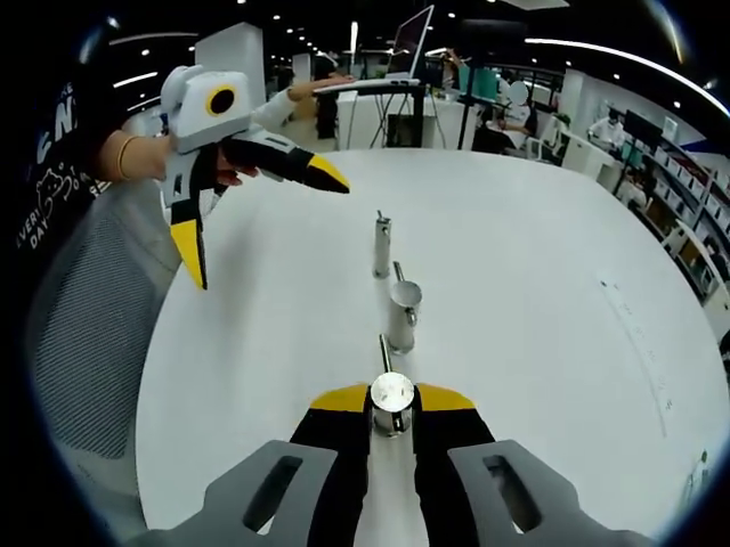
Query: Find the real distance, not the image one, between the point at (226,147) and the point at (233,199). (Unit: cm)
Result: about 23.6 cm
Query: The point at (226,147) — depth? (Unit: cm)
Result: about 16.5 cm
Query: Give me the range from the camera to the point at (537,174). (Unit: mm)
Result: about 497 mm
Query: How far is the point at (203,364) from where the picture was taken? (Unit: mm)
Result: about 165 mm
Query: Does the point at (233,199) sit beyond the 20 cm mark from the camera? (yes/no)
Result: yes
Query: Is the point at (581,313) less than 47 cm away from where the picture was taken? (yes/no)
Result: yes
